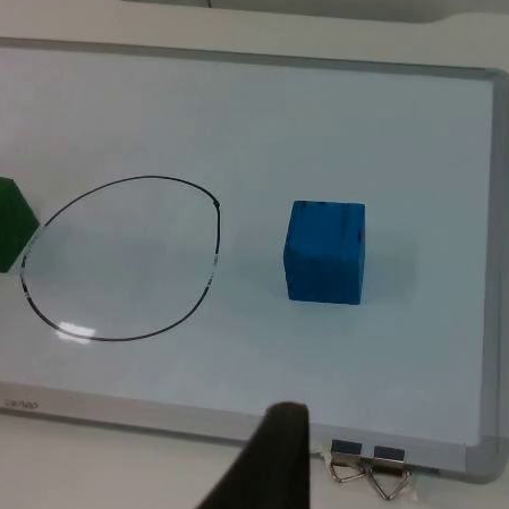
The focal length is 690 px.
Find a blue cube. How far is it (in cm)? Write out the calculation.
Location: (325, 252)
Opposite edges: (321, 301), (327, 202)
Size in the image = sqrt((327 - 321)^2 + (301 - 202)^2) = 99 px
True size ≈ 6.7 cm
Depth = focal length * true size / size in the image = 690 * 6.7 / 99 = 46.7 cm
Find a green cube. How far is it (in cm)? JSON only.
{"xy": [0, 221], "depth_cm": 48.3}
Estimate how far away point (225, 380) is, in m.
0.433
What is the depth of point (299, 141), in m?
0.579
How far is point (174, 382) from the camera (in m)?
0.433
